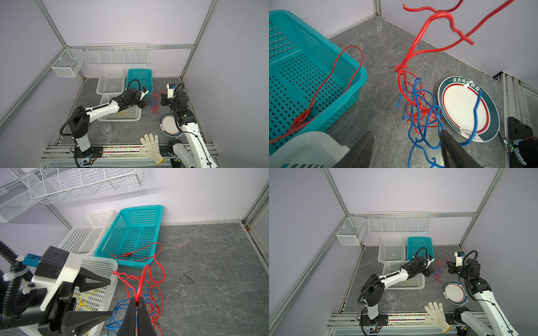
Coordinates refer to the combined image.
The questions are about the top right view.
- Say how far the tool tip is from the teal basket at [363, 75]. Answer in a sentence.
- It's 15.2 centimeters.
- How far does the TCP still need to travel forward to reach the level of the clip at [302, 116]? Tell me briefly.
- 10.4 centimeters more.
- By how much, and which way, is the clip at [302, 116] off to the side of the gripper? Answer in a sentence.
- It's 23.7 centimeters to the left.
